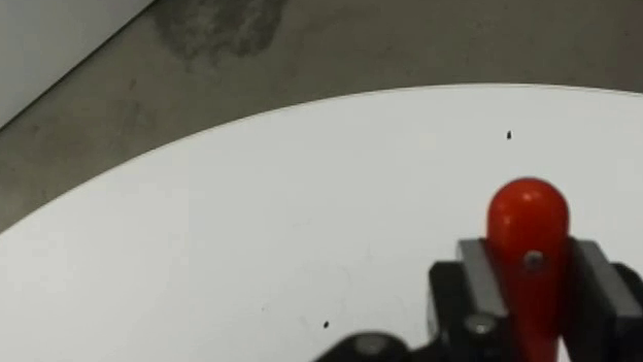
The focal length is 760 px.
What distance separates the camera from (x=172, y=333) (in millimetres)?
386

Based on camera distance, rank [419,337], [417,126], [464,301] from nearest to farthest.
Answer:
[464,301] → [419,337] → [417,126]

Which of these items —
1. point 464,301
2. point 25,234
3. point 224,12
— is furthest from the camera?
point 224,12

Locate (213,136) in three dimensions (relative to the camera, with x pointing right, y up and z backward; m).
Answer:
(-0.059, 0.024, -0.425)

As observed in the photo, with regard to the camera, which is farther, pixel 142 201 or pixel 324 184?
pixel 142 201

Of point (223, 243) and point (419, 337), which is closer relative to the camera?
point (419, 337)

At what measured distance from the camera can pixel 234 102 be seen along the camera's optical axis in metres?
1.456

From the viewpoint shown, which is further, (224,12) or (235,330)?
(224,12)

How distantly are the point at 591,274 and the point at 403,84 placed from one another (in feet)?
3.850

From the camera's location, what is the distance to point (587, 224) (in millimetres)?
312

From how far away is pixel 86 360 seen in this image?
1.326 ft

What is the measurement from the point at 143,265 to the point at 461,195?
0.177m

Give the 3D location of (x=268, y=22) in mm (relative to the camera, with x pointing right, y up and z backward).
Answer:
(-100, 308, -1498)

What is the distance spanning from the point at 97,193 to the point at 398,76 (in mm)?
919

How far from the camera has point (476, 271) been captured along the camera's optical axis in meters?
0.150

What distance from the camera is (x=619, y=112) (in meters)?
0.327

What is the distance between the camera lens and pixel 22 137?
1.680m

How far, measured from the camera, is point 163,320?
392 millimetres

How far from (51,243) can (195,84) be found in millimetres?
1100

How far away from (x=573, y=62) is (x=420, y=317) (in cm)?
94.3

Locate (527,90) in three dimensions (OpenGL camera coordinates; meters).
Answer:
(0.097, 0.043, -0.350)

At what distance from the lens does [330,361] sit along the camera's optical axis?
11.8 cm

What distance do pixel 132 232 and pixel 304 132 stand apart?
112mm
